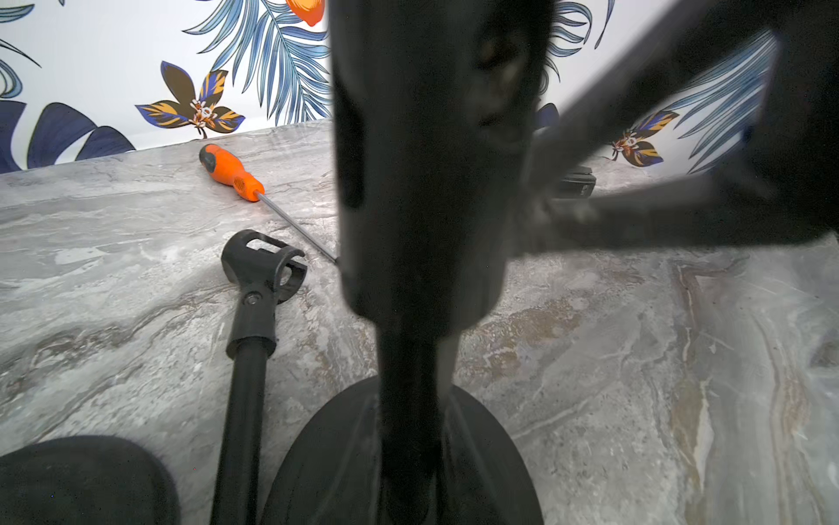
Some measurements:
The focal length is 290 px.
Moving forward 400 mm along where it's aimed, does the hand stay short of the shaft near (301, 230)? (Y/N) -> N.
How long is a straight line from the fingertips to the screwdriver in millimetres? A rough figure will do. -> 322
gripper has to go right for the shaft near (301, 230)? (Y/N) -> N.
